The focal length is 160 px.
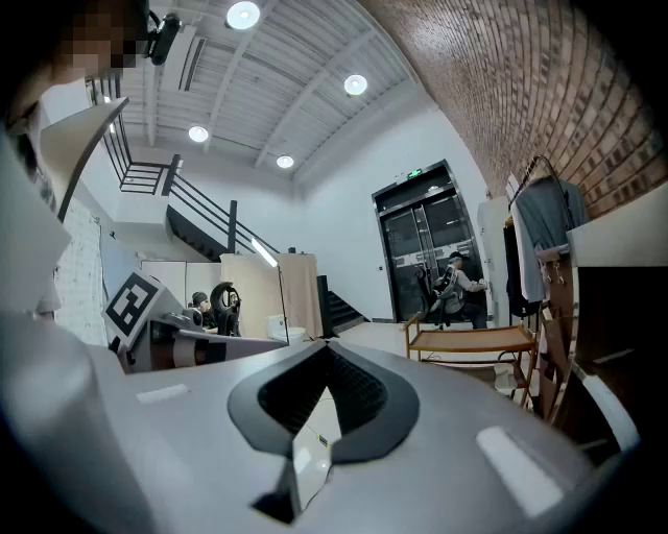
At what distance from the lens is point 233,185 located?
422.0 centimetres

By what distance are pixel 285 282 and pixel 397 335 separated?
2.366m

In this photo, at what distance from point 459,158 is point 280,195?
5.313m

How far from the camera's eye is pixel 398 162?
3293 mm

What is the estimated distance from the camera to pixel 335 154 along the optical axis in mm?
4653

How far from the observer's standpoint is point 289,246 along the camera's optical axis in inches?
200.33

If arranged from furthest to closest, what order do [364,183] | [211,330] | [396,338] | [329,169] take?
[329,169]
[364,183]
[396,338]
[211,330]

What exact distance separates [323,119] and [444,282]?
5335 millimetres

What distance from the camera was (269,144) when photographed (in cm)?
417.2

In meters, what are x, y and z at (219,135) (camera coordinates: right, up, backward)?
(-3.330, 3.904, -3.394)

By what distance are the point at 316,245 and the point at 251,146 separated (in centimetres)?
408.6

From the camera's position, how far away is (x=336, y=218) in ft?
15.389

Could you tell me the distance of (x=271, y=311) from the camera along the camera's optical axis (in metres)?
2.785

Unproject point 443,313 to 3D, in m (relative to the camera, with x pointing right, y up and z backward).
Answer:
(1.537, -0.673, -1.839)

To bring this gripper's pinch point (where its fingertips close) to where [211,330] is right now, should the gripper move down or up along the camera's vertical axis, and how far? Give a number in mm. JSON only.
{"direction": "down", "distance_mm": 816}

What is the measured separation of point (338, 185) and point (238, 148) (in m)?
3.638

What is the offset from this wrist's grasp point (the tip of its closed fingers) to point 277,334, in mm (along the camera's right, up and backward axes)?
(-863, -1104, -2305)

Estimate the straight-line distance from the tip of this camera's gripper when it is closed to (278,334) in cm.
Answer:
268.5

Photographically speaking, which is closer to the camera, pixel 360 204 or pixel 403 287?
pixel 403 287

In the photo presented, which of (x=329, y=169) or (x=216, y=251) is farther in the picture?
(x=329, y=169)

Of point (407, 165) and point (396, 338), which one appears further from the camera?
point (407, 165)

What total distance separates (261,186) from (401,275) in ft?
16.946

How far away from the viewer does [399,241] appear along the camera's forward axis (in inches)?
142.20

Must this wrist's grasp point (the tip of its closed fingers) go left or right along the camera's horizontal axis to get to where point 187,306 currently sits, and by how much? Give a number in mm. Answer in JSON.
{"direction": "left", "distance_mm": 2729}

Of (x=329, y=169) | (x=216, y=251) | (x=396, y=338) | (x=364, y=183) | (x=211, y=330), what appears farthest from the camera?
(x=329, y=169)

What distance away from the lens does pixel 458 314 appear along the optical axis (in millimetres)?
1812

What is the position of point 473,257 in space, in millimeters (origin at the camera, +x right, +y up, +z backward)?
(2748, 134, -2430)
